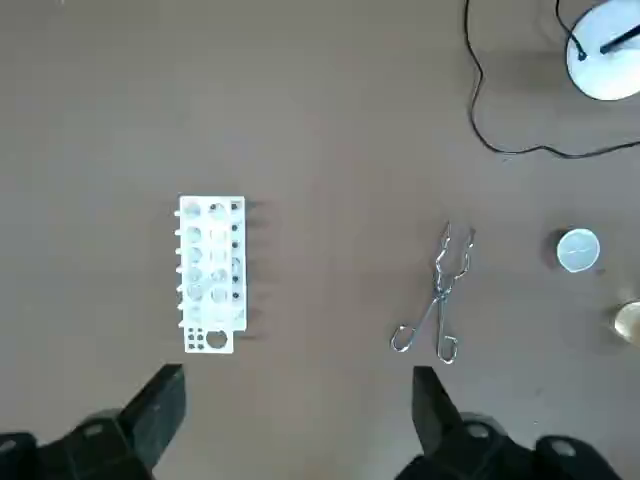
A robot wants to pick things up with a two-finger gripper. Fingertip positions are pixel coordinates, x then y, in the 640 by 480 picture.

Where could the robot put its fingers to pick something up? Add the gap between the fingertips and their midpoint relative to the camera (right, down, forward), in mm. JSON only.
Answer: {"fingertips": [[179, 277], [239, 273]], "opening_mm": 89, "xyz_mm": [-165, 44, 570]}

